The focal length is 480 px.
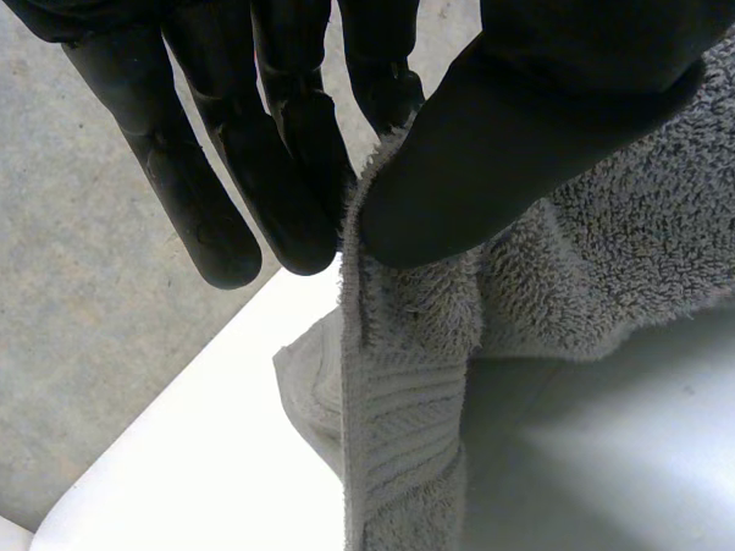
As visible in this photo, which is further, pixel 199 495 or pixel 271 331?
pixel 271 331

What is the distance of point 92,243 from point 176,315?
145 mm

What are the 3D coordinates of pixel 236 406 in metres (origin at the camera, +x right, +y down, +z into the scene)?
(-0.130, 0.129, 0.469)

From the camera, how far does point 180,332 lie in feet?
2.232

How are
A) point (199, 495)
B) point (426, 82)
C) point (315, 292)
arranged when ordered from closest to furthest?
point (199, 495), point (315, 292), point (426, 82)

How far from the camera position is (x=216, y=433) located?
45.7 centimetres

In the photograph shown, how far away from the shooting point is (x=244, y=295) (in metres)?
0.713

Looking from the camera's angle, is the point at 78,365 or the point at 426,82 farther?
the point at 426,82

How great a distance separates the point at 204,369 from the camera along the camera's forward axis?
62.1 cm

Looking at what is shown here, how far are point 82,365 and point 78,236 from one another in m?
0.173

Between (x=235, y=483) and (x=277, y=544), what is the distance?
0.096 meters

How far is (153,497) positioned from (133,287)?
0.303 m

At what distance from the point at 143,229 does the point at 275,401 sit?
1.176 feet

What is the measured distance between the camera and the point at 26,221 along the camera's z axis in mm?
585

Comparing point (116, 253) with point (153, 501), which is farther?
point (116, 253)

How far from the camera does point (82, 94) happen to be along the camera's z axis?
0.596 m

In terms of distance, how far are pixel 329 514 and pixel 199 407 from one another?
0.307 metres

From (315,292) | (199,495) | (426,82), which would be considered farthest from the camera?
(426,82)

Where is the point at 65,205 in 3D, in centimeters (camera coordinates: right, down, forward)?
(-38.5, -8.9, 60.1)

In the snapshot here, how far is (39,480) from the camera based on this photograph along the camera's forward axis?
2.042 feet

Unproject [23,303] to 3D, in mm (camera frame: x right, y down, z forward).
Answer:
(-435, 36, 593)

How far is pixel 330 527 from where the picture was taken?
0.885ft

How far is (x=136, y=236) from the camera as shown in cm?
64.1
